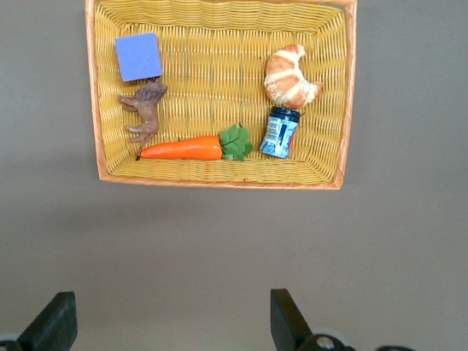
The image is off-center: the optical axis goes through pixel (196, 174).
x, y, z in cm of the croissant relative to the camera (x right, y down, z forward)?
(14.3, -13.1, 51.0)
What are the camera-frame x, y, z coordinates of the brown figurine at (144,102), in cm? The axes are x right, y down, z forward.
(-8.4, -11.6, 53.3)
